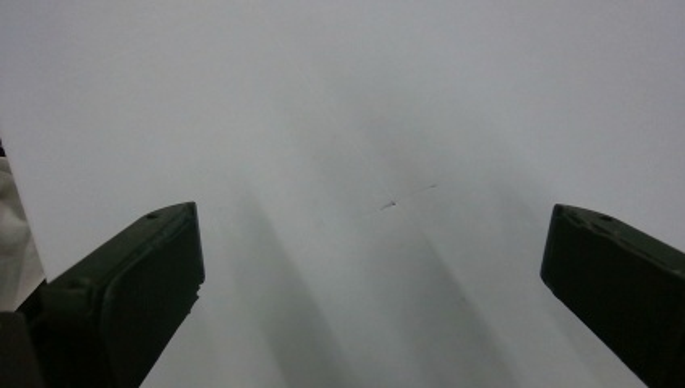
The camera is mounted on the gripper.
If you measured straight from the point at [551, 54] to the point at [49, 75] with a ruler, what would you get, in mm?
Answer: About 223 mm.
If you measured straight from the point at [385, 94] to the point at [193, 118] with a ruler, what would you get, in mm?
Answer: About 81 mm.
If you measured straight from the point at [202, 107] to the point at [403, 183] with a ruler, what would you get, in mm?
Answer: About 89 mm.
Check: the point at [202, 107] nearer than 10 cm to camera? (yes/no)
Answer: No.
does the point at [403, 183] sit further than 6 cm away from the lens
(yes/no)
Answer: Yes.
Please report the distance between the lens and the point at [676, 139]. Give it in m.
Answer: About 0.146 m.
